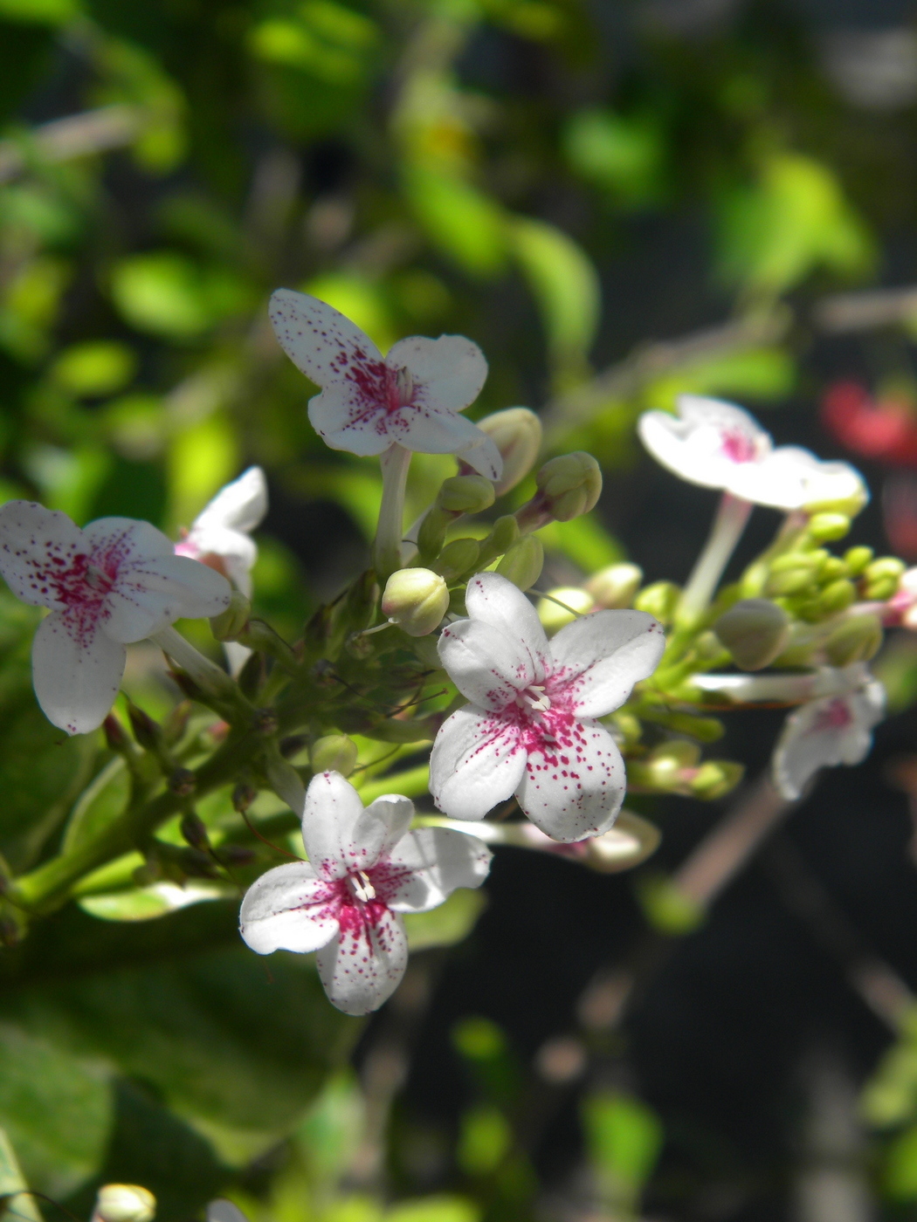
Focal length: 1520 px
Check which of the green flower bud at pixel 513,442 and the white petal at pixel 575,785 is farther from the camera.
=> The green flower bud.
